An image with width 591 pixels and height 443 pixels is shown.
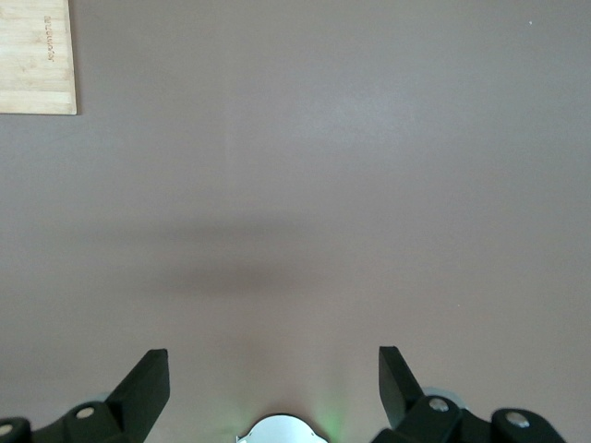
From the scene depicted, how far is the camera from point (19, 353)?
0.710m

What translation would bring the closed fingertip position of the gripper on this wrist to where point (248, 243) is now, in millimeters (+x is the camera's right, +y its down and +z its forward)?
(-79, -23, 495)

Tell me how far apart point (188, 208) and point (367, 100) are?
0.368m

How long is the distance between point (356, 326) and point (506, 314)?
0.929ft

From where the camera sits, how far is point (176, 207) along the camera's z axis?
651 millimetres

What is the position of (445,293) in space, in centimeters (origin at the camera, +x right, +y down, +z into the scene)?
(27.7, 13.1, 66.6)

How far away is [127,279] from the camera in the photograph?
0.677 metres

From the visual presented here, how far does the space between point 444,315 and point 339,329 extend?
0.201 meters

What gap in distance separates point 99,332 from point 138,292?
0.396 ft

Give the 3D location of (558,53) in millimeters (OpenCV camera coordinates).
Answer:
(433, -283, 589)

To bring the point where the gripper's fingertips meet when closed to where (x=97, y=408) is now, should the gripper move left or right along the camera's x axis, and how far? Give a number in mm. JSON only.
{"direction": "left", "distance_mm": 50}

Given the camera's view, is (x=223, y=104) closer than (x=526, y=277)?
Yes

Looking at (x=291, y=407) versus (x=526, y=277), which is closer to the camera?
(x=526, y=277)

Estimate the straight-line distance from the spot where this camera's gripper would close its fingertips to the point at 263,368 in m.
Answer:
0.588

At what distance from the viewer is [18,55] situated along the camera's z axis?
59.7 cm

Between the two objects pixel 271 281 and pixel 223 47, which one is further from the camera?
pixel 271 281

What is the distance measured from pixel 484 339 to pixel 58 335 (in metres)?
0.832

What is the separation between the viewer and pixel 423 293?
668 millimetres

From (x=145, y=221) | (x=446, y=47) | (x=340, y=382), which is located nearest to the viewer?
(x=446, y=47)

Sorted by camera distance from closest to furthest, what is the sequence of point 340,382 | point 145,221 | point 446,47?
point 446,47, point 145,221, point 340,382

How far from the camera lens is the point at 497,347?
26.89 inches

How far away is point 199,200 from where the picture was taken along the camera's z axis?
25.50 inches

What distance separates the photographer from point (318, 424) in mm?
721

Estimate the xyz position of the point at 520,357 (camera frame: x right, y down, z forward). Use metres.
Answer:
(0.431, 0.261, 0.685)

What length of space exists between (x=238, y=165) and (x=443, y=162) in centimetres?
36.1

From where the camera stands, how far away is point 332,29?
0.591 meters

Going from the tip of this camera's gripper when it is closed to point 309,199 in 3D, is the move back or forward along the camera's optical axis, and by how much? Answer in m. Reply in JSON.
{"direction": "forward", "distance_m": 0.479}
